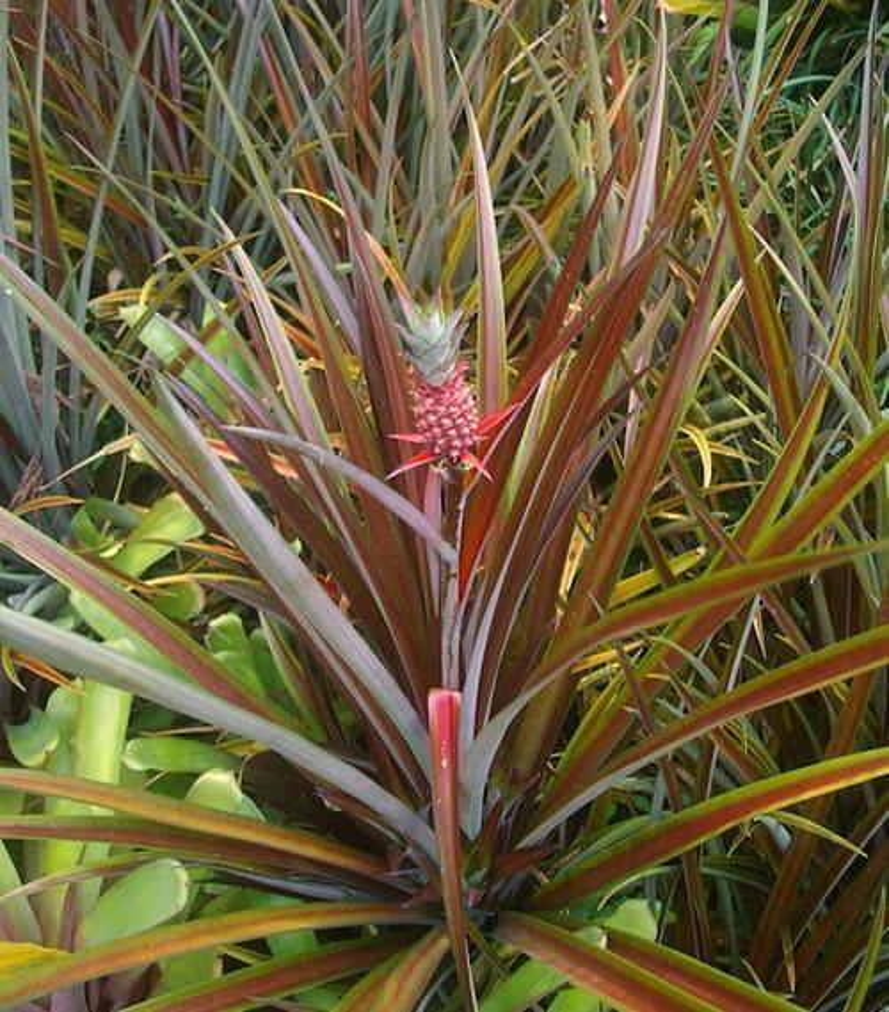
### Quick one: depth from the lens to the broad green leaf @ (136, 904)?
1370 mm

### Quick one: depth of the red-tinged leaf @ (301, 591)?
1264 mm

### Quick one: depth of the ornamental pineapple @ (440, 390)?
1138 mm

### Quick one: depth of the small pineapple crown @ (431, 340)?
1135 mm

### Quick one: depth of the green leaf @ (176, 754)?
1513 mm

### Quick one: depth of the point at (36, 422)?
1869 mm

